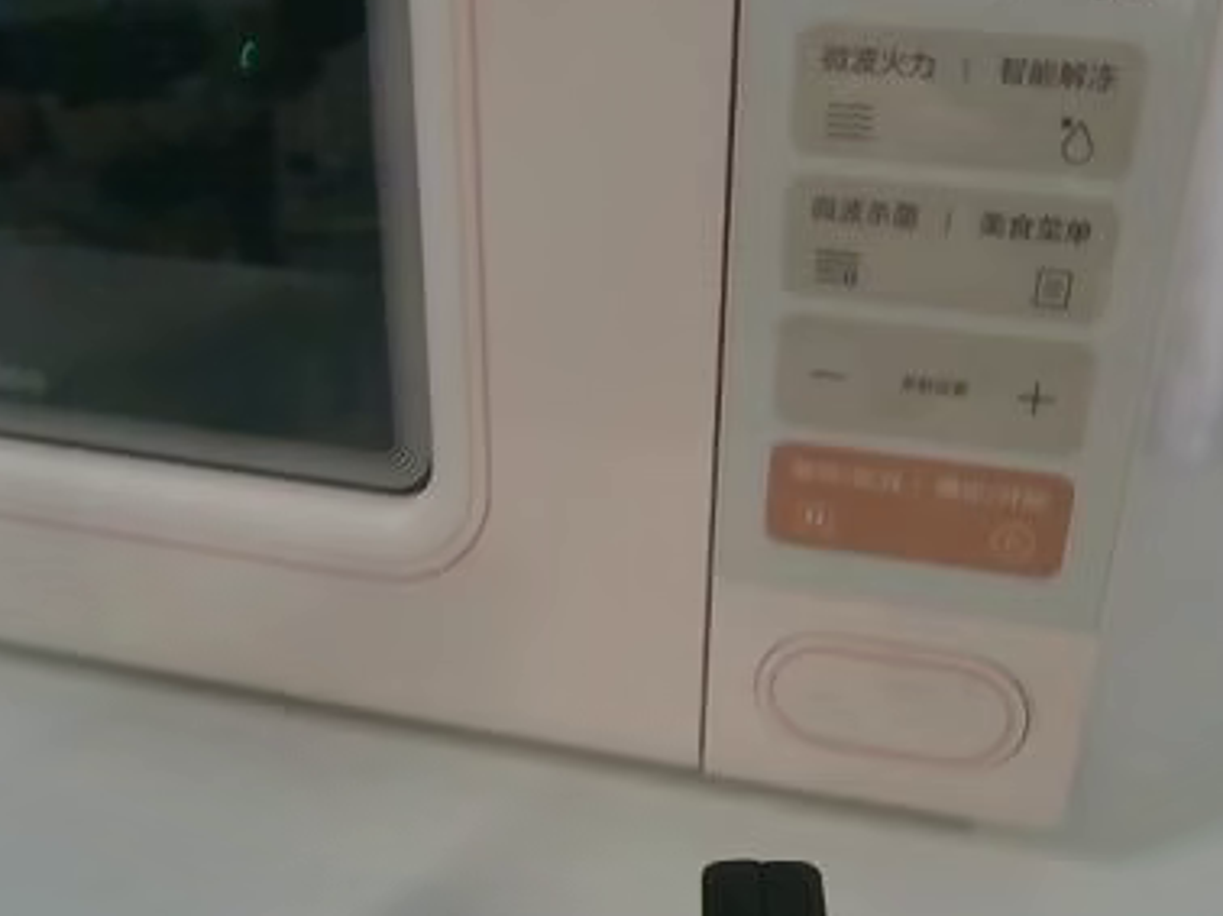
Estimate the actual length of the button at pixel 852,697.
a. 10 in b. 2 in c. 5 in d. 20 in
b
